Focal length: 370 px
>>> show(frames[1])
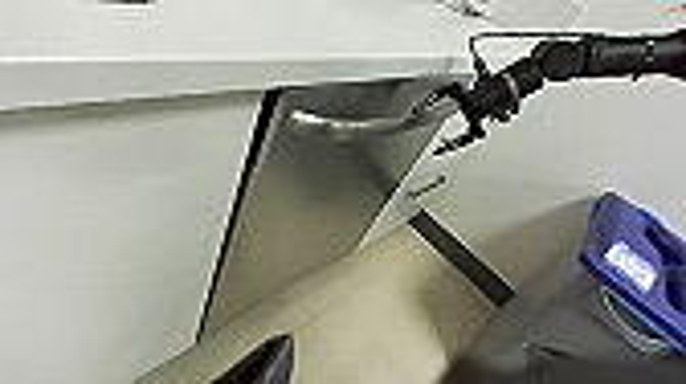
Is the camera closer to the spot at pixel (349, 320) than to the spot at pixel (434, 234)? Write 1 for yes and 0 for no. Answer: 1
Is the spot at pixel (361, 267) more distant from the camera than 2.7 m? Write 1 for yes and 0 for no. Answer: 0
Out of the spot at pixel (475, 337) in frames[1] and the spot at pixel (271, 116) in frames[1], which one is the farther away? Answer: the spot at pixel (475, 337) in frames[1]
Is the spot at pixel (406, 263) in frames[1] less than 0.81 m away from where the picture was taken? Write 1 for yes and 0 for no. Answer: 0
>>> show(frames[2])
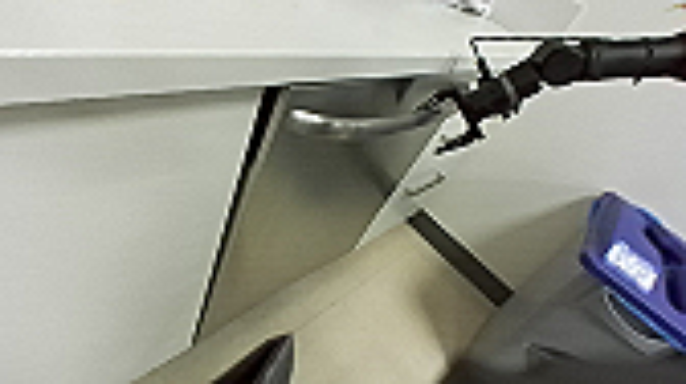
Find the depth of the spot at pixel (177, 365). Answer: 0.94 m
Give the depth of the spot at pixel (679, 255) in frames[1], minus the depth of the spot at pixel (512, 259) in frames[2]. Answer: -0.56 m
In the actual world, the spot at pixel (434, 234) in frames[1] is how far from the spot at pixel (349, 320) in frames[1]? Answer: 0.63 m
